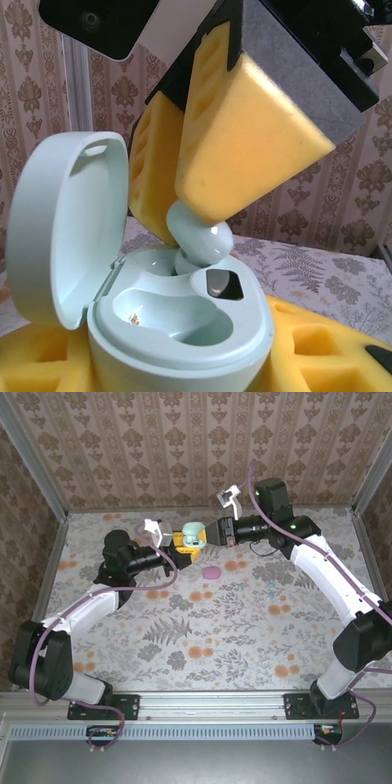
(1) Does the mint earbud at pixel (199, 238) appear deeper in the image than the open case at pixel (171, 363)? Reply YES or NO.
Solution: YES
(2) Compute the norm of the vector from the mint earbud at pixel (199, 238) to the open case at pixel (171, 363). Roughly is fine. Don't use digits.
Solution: thirty-four millimetres
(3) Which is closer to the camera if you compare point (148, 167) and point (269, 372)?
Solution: point (269, 372)
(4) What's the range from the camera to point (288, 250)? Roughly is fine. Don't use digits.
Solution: six hundred ninety millimetres
